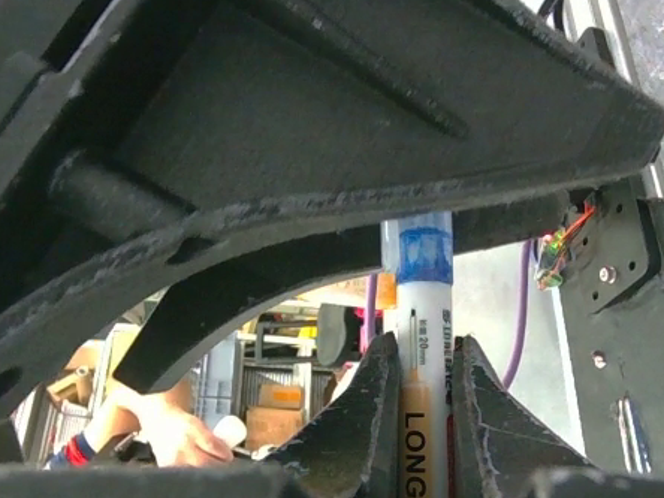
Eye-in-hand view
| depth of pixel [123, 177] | 9.8 centimeters |
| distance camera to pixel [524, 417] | 9.1 centimeters |
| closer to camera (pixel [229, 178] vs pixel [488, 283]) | pixel [229, 178] |
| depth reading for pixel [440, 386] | 12.0 centimeters |
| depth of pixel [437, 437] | 11.6 centimeters |
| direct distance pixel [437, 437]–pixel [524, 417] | 2.8 centimeters |
